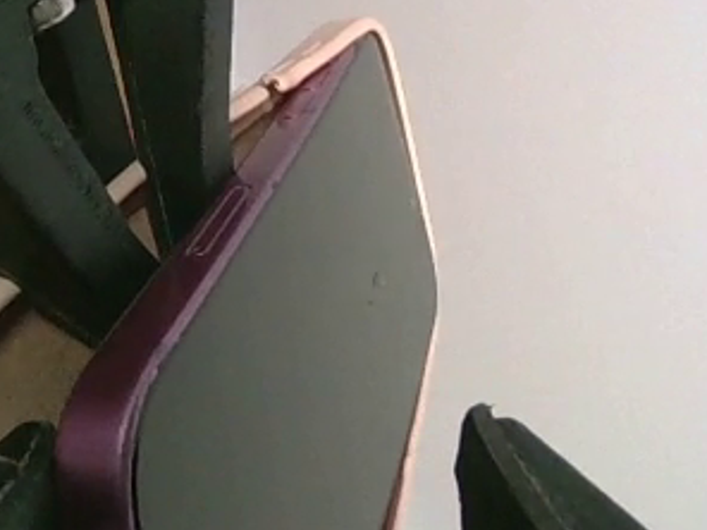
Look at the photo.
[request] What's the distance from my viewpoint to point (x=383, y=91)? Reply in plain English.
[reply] Roughly 19.6 centimetres from the viewpoint.
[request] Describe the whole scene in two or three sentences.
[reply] A phone with a purple metallic edge and a grey face is tilted across the view, with a pale pink case along its far edge and partly away from its side. Dark green gripper parts reach in at the left, and another dark fingertip shows at the bottom right. The background is a plain, pale surface.
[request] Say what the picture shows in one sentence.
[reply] A purple-edged phone with a pale pink case around part of it is seen up close beside dark green gripper fingers, against a plain pale background.
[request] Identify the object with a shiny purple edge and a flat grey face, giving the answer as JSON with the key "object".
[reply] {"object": "phone"}
